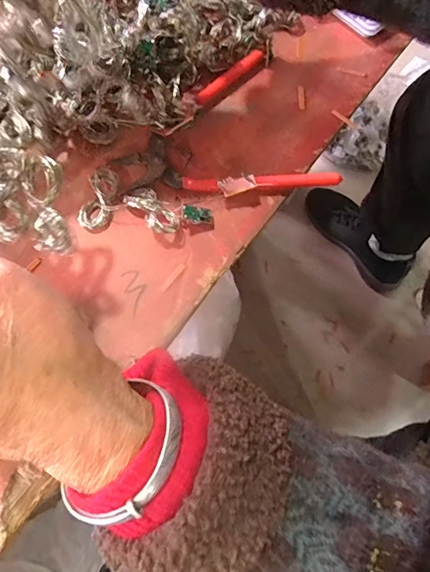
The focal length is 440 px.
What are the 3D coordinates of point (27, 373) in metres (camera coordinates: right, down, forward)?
(-0.062, 0.028, 0.146)

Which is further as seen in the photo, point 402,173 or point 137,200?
point 402,173

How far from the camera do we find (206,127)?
310mm

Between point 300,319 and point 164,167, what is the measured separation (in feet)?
1.93

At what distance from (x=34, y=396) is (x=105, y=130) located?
0.21 meters

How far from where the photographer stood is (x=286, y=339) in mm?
820

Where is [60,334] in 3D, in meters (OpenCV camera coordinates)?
(-0.055, 0.016, 0.156)

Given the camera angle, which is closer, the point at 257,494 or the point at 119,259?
the point at 257,494

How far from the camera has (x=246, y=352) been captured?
2.630 ft

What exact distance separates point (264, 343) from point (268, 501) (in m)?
0.62

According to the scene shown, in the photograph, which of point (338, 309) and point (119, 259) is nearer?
point (119, 259)

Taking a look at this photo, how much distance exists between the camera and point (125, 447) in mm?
169

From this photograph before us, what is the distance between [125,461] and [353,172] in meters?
0.84

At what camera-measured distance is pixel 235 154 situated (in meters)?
0.31

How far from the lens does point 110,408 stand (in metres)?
0.17

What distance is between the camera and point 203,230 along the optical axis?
0.29 meters

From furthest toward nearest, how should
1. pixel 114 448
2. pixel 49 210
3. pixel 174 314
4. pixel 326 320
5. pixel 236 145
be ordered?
pixel 326 320 > pixel 236 145 > pixel 174 314 > pixel 49 210 > pixel 114 448

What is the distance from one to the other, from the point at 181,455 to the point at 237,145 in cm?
21.4

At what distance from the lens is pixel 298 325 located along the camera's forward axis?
82.6cm

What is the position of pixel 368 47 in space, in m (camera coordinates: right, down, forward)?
(0.126, -0.197, 0.341)

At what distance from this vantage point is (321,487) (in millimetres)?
217

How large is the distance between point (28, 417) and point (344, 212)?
2.475ft

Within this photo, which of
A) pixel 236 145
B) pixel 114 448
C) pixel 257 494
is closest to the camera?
pixel 114 448
